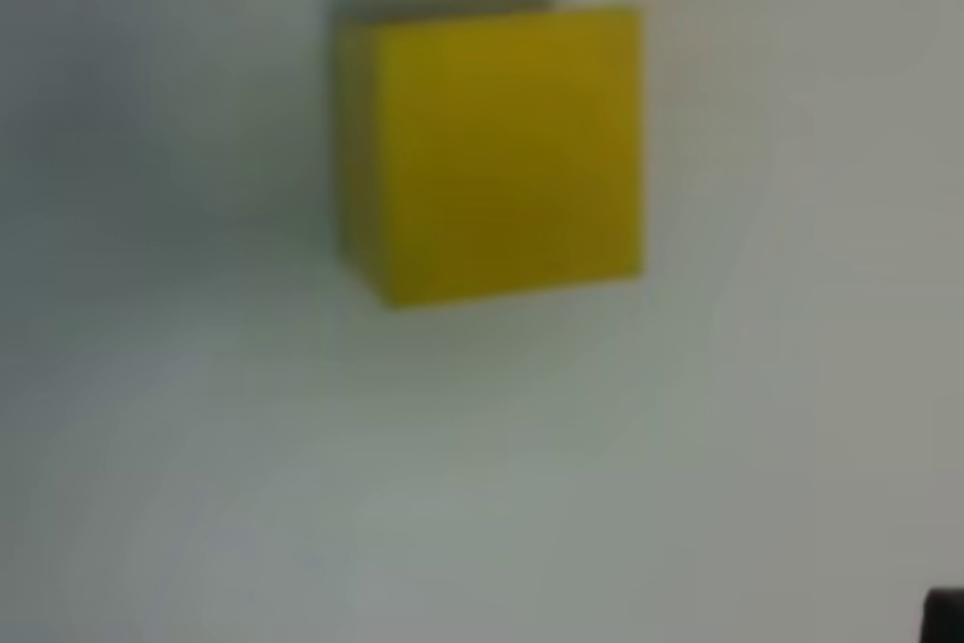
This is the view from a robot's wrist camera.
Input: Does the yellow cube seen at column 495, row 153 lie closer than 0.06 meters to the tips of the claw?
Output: no
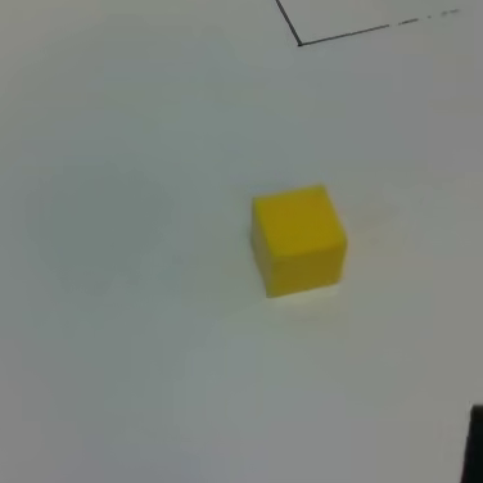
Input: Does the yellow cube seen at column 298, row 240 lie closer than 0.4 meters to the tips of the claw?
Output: yes
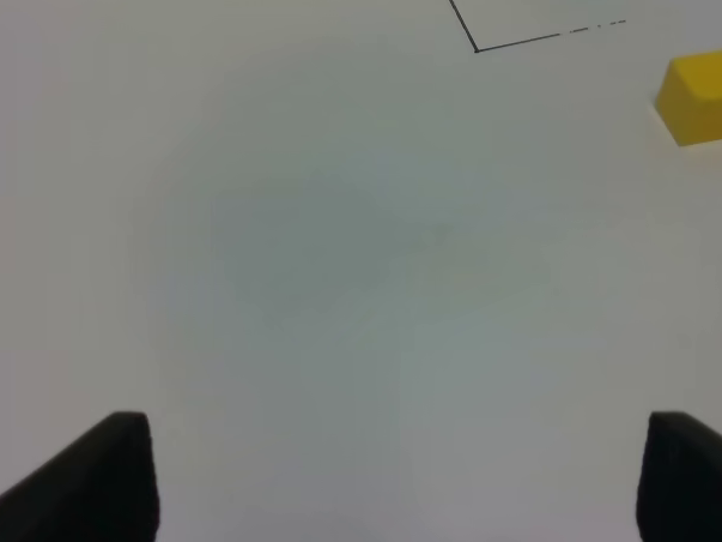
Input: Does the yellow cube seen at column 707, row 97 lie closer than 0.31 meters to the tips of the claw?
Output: no
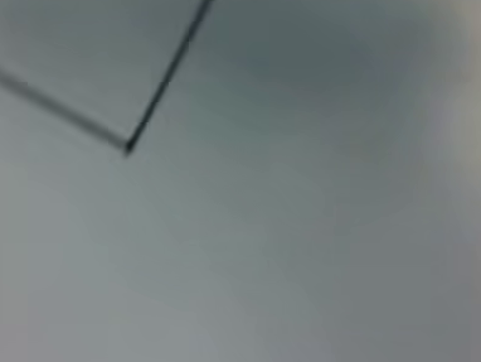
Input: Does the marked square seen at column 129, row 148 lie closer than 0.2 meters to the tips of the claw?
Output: yes
